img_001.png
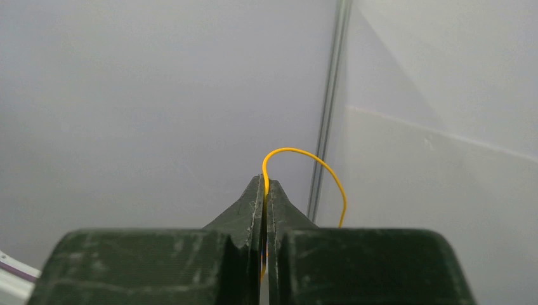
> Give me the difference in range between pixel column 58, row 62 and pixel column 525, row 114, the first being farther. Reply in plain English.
Roughly 5 in.
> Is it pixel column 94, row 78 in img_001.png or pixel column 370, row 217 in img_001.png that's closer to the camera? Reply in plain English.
Pixel column 94, row 78 in img_001.png is nearer the lens.
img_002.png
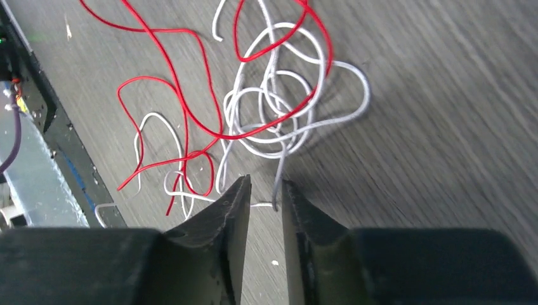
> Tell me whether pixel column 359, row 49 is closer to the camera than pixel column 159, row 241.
Nope
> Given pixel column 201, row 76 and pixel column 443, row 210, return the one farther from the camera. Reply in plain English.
Pixel column 201, row 76 sits farther back.
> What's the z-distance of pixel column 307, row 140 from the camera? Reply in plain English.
I'd estimate 5 in.
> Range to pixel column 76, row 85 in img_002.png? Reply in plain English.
Estimated at 11 in.
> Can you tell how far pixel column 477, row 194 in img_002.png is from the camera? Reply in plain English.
I'd say 4 in.
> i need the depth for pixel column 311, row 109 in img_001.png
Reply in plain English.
It's roughly 36 in from the lens.
